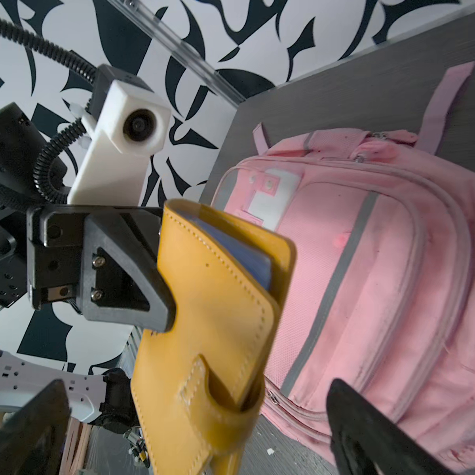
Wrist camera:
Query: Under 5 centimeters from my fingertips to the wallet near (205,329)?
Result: yes
